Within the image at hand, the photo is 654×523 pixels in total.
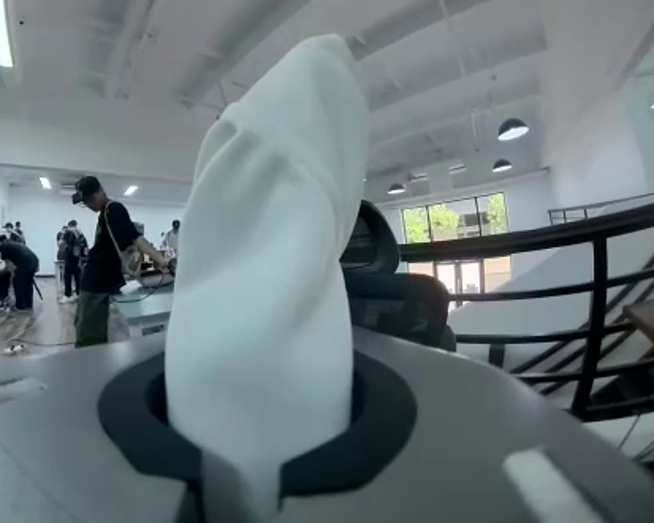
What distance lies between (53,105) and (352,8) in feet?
14.713

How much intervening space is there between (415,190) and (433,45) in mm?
4423

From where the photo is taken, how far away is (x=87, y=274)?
117.9cm

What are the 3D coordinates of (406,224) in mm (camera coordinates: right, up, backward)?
(2651, 1155, -8036)

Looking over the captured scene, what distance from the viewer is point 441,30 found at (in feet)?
8.066

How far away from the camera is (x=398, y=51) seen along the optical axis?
9.504 ft

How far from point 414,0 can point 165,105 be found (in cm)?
421.1

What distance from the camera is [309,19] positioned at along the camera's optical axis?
2.054 metres

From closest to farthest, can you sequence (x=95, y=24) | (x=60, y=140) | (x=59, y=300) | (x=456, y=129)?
1. (x=95, y=24)
2. (x=60, y=140)
3. (x=59, y=300)
4. (x=456, y=129)

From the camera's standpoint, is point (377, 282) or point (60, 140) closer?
point (377, 282)

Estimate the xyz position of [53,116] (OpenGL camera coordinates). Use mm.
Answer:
(-3781, 1823, -1523)

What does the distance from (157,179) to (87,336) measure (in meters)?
3.013

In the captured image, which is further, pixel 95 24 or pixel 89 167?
pixel 89 167

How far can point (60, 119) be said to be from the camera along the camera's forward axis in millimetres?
1631

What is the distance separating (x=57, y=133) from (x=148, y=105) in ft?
5.135

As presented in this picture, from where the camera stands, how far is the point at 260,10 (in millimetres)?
1755

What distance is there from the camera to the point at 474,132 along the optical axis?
5.032 meters

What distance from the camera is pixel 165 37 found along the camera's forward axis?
64.91 inches

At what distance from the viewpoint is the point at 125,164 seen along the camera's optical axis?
2.586 m

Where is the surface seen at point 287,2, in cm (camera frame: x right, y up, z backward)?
(-26.4, 290.3, -171.6)

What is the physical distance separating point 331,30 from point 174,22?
2.100m

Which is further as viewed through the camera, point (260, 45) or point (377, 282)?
point (260, 45)

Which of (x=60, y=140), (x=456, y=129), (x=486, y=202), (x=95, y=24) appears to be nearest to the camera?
(x=95, y=24)
